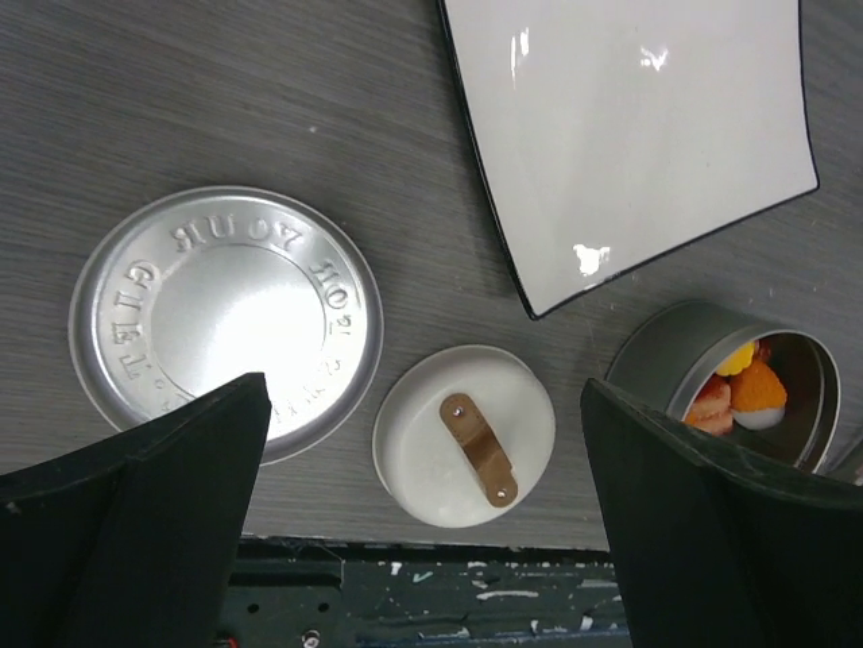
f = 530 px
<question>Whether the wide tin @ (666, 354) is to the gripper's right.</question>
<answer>yes</answer>
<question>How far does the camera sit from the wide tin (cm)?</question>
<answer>31.4</answer>
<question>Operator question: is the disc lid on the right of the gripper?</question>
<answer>no</answer>
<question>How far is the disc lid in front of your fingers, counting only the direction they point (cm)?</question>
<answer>8.2</answer>
